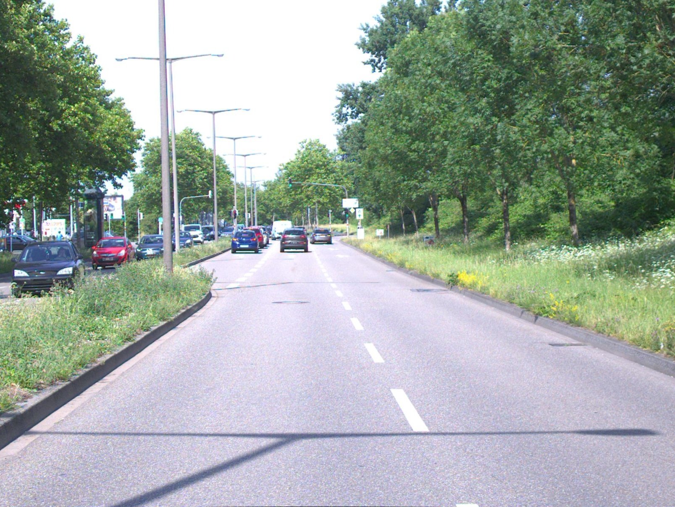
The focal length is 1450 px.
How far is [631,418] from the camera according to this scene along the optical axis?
1219 centimetres

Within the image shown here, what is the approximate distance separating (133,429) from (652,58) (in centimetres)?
1759

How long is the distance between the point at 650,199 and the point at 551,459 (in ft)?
134

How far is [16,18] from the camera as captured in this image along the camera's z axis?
5234cm

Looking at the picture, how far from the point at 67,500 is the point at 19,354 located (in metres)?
5.83

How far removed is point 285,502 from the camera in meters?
8.34

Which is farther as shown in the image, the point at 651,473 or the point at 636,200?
the point at 636,200

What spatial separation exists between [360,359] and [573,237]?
117 ft

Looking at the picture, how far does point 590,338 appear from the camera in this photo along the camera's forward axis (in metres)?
20.8

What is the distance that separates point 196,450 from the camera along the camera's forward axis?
406 inches

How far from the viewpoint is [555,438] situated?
11.0 m

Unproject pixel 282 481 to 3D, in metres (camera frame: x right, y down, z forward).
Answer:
(-0.34, 1.40, 8.92)

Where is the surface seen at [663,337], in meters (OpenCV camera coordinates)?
(3.85, 0.98, 17.12)

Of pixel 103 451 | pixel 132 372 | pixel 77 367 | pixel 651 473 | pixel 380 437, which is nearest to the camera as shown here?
pixel 651 473

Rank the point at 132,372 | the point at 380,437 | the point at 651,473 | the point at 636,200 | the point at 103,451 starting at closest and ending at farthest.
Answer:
the point at 651,473, the point at 103,451, the point at 380,437, the point at 132,372, the point at 636,200

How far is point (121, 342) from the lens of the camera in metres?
17.4

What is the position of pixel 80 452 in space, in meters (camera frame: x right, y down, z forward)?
(-1.81, 1.39, 10.13)

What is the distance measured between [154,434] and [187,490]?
2509 millimetres

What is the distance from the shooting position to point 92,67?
67506 millimetres

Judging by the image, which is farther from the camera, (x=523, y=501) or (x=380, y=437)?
(x=380, y=437)

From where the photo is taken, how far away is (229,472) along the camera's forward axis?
30.7 ft

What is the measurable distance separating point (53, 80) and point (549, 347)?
39207 millimetres

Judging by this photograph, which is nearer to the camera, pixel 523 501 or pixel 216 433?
pixel 523 501
